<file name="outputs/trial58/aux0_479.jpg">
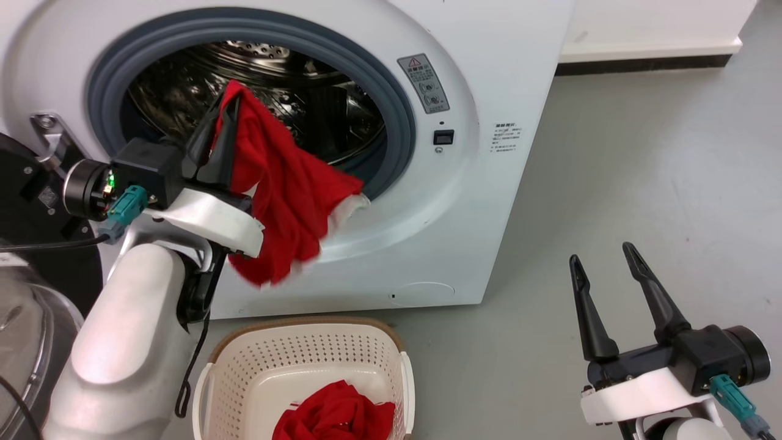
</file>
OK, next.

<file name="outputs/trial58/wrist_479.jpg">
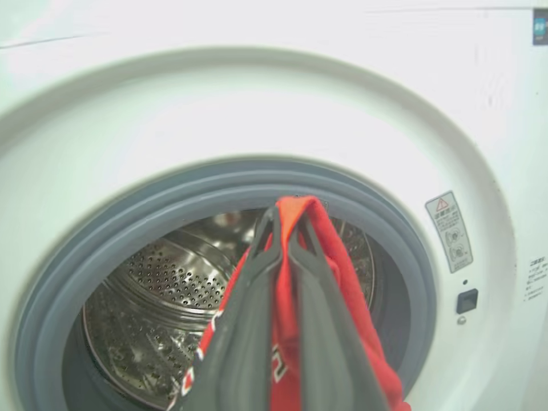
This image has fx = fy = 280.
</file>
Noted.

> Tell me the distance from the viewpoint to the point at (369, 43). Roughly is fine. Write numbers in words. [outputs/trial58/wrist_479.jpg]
one hundred fifty-seven millimetres
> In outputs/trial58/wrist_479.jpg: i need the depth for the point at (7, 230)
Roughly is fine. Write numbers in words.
one hundred sixty-four millimetres
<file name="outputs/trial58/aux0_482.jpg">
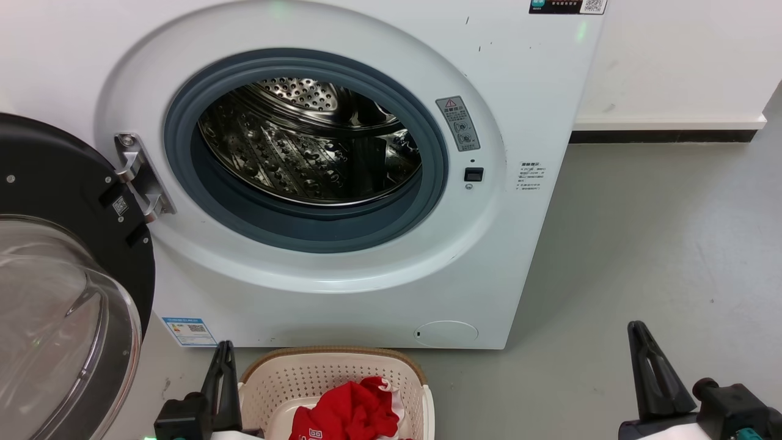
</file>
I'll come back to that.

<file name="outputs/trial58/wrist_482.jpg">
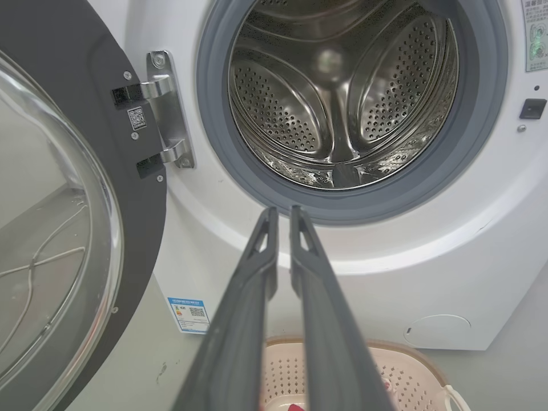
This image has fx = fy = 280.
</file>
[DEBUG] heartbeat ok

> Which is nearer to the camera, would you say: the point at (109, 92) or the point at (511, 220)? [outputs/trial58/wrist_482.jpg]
the point at (109, 92)
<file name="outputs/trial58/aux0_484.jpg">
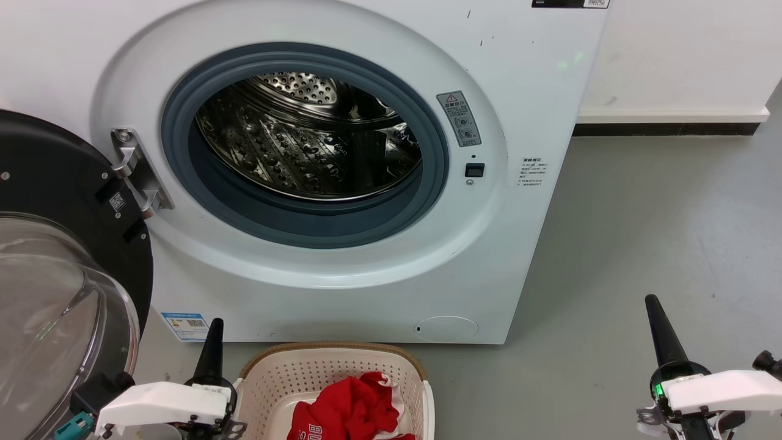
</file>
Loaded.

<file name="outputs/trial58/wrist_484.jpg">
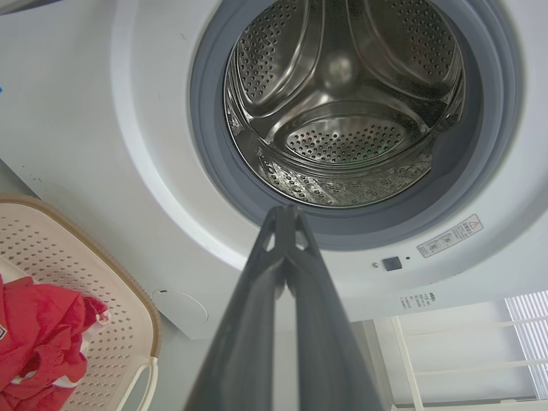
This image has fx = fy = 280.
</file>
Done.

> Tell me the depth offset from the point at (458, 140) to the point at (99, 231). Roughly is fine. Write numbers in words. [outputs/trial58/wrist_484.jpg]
one hundred forty-six millimetres
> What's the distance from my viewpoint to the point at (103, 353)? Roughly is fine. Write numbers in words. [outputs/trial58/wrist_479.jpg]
three hundred thirteen millimetres
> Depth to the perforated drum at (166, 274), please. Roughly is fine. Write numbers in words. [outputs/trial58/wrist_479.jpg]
six hundred eighteen millimetres
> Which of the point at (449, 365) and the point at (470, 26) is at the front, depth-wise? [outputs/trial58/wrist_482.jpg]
the point at (470, 26)
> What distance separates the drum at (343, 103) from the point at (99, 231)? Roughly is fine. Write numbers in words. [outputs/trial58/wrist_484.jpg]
five hundred sixty-seven millimetres
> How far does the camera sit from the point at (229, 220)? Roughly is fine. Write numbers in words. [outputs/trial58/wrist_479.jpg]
five hundred eighty-nine millimetres
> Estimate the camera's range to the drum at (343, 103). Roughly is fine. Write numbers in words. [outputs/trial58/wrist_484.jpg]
six hundred sixty-two millimetres
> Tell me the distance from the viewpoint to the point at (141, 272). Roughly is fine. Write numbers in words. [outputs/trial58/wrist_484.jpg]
five hundred seven millimetres
